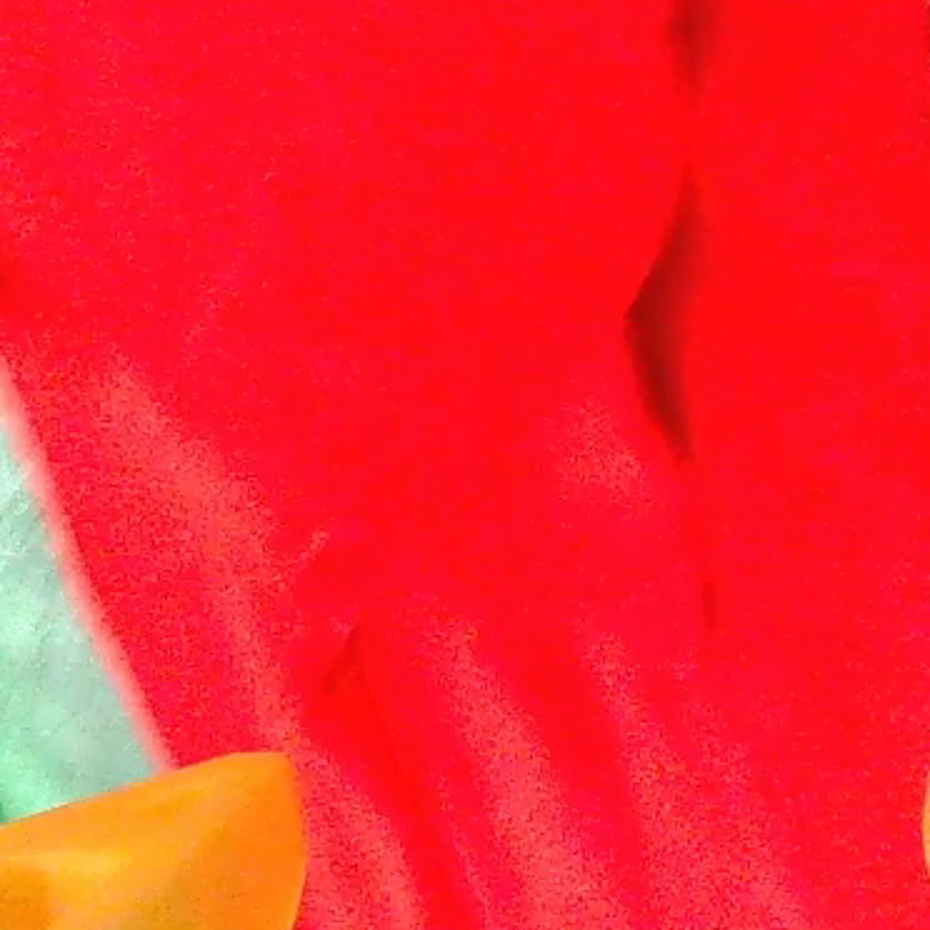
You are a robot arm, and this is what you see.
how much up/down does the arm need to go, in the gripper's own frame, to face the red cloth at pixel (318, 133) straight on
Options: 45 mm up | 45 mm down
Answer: 45 mm up
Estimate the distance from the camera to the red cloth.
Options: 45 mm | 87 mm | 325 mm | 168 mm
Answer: 168 mm
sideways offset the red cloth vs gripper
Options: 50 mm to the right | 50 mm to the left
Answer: 50 mm to the left
